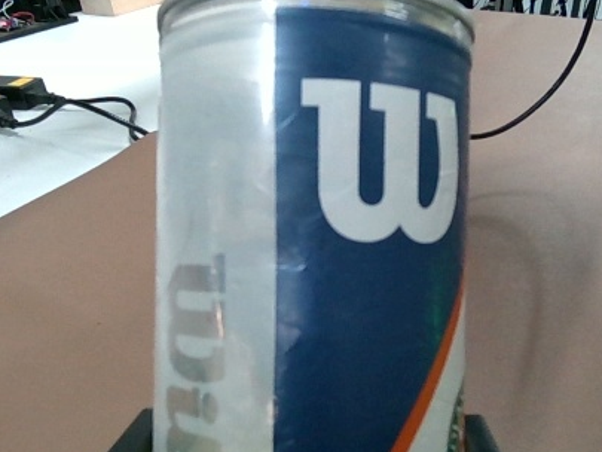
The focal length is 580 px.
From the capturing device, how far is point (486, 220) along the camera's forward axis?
46.0 cm

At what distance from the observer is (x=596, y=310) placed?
1.181ft

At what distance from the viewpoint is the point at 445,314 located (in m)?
0.114

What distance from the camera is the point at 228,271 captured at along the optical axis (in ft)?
0.349

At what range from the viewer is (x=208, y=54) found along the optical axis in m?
0.110

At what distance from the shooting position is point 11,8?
4.198ft

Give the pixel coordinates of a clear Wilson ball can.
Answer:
[314,249]

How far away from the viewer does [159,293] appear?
0.393 feet

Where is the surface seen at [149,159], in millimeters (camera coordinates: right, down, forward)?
(-155, -68, 610)

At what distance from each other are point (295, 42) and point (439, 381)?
0.231 ft

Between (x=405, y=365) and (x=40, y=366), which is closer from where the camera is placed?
(x=405, y=365)

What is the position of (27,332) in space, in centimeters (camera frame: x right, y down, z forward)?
(-17.8, 7.0, 38.8)

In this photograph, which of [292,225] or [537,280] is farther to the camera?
[537,280]

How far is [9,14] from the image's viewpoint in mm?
1268

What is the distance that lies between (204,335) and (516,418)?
0.795 feet

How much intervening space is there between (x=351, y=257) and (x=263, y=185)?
21 millimetres

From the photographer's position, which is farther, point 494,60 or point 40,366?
point 494,60

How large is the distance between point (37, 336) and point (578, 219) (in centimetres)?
40.9
